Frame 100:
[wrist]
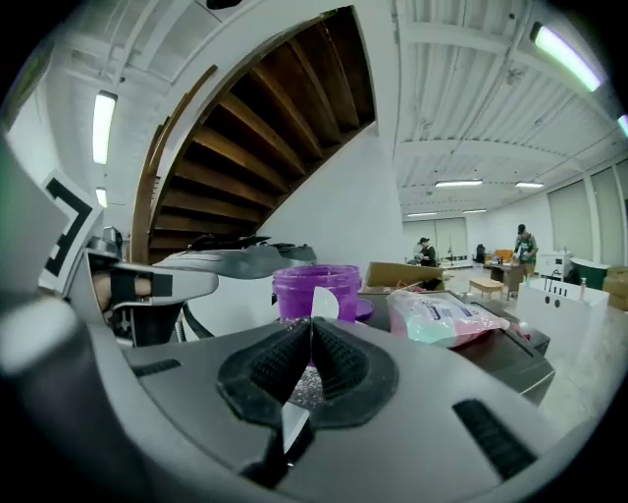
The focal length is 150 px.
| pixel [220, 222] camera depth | 156 centimeters |
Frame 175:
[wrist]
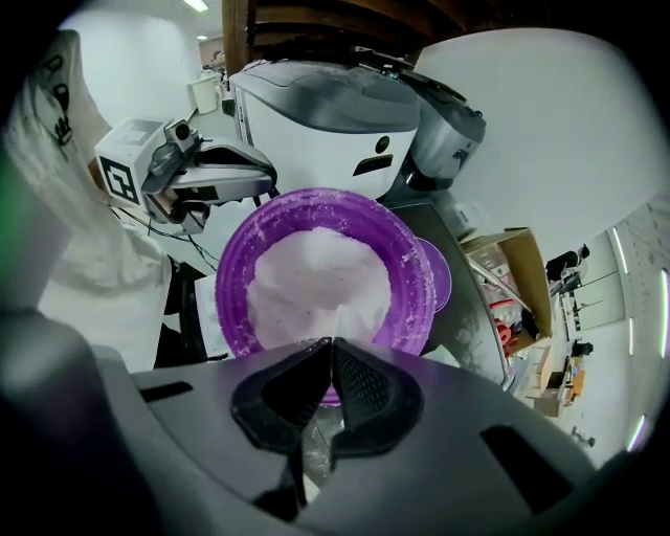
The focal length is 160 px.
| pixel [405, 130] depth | 35 centimeters |
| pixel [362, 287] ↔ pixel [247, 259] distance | 12 centimeters |
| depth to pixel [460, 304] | 31 centimeters |
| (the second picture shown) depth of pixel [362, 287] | 17 centimeters |
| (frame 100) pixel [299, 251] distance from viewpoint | 122 centimeters |
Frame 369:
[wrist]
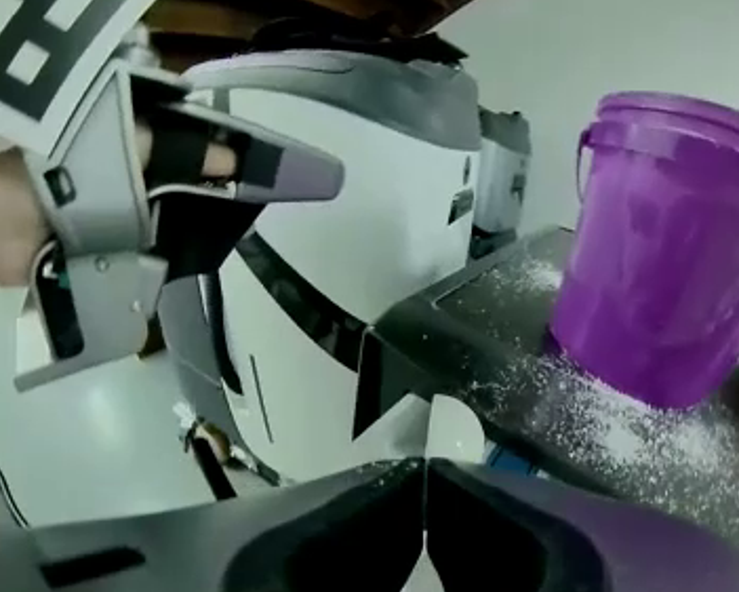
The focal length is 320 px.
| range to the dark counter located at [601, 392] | 15 centimeters |
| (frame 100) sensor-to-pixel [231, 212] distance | 147 centimeters |
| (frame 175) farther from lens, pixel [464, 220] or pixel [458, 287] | Pixel [464, 220] |
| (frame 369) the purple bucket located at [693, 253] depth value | 11 centimeters |
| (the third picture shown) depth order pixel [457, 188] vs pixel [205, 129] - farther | Pixel [457, 188] |
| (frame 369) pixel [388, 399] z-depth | 21 centimeters |
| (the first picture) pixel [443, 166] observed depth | 212 centimeters |
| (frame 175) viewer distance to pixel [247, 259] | 12 centimeters |
